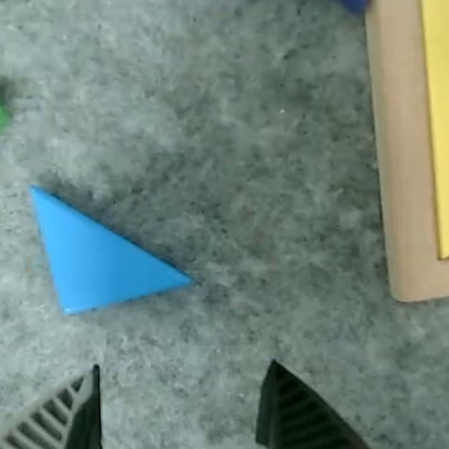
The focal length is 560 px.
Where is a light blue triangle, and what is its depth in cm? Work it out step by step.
Pixel: (98, 269)
Edges: (66, 311), (112, 233)
Size in pixels = √((112 − 66)² + (311 − 233)²) = 91 px
Physical size ≈ 2.3 cm
Distance = focal length × physical size / size in pixels = 560 × 2.3 / 91 = 14.2 cm
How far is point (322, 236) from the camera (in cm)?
14.5
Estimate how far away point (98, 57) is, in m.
0.142
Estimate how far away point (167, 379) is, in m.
0.153
